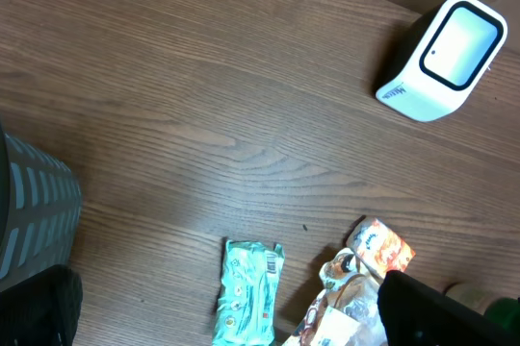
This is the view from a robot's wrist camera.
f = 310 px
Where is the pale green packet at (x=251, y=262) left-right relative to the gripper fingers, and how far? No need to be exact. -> right: 30 millimetres
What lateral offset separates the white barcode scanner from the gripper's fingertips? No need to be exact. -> right: 263 millimetres
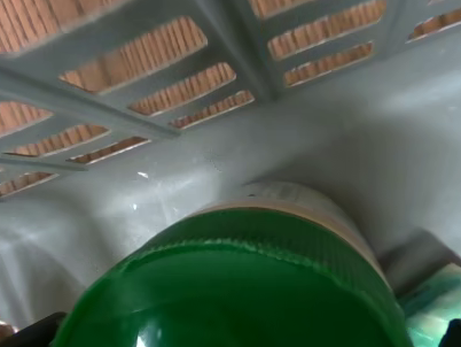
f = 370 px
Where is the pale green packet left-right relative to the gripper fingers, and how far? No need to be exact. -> right: 66 millimetres
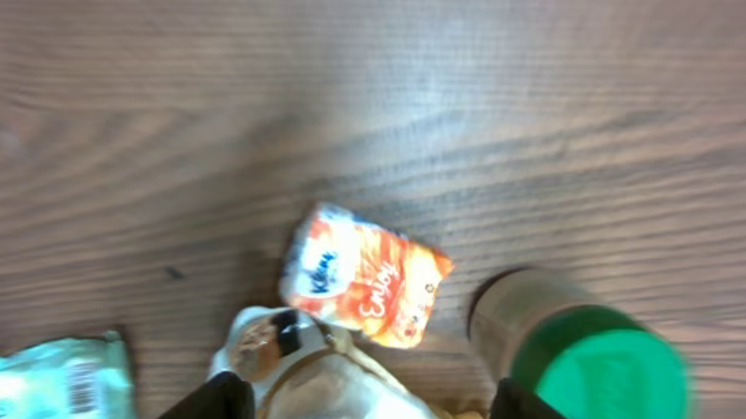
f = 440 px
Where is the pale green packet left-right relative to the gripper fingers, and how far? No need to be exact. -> left: 157 millimetres
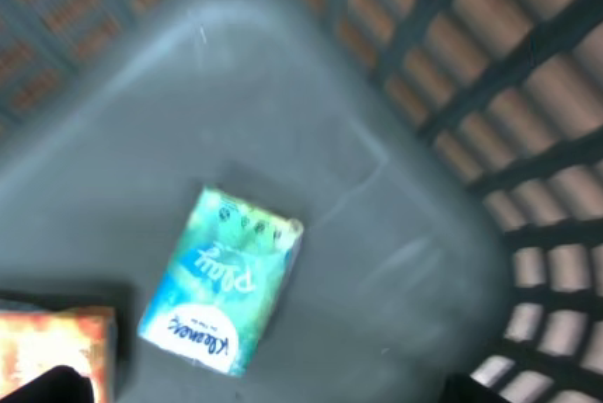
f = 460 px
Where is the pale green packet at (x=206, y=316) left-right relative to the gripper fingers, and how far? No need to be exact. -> left: 23 millimetres
